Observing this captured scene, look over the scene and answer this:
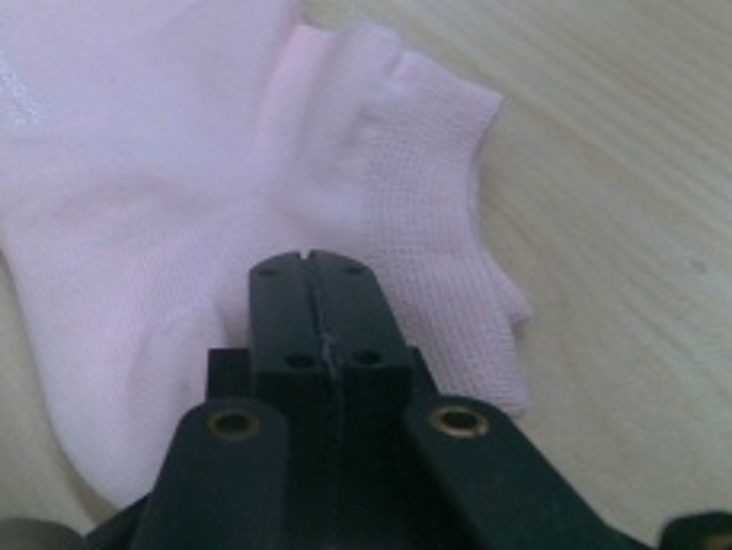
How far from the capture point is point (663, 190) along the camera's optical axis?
0.510 ft

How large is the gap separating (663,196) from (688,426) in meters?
0.051

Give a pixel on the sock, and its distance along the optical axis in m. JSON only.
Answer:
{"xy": [129, 129], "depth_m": 0.120}

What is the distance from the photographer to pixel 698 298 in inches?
5.55

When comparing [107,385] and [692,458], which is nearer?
[107,385]

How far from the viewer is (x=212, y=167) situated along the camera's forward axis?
11.8 cm

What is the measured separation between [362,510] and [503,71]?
12.0cm

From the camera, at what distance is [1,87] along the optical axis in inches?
4.79

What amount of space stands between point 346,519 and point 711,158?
12.6 centimetres

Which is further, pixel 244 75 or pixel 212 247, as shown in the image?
pixel 244 75

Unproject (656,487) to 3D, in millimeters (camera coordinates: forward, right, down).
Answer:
(118, 45, 33)

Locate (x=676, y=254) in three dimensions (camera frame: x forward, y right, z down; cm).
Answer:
(14.6, 5.9, -0.4)

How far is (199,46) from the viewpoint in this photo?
141 mm

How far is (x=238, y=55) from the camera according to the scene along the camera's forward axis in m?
0.139

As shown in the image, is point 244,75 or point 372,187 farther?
point 244,75

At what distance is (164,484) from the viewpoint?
5.9cm

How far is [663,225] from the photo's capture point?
15.0 centimetres

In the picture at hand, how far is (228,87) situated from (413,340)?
6.6cm
